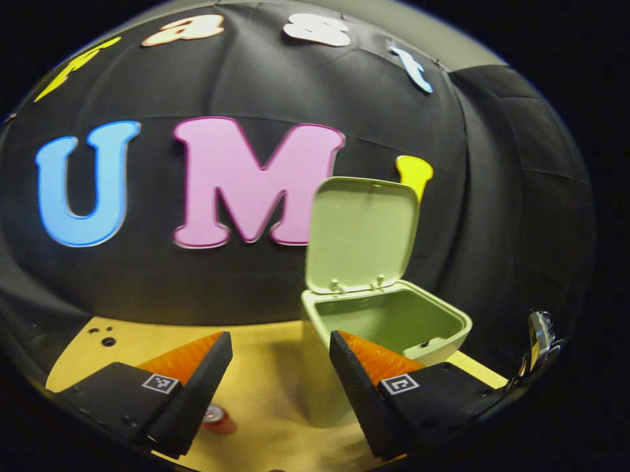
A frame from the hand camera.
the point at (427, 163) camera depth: 53.6 centimeters
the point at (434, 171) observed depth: 55.4 centimeters
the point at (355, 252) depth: 32.6 centimeters
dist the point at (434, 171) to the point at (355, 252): 46.3 centimeters
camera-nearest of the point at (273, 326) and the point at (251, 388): The point at (251, 388)
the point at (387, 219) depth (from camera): 32.3 centimeters
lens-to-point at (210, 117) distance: 32.3 centimeters
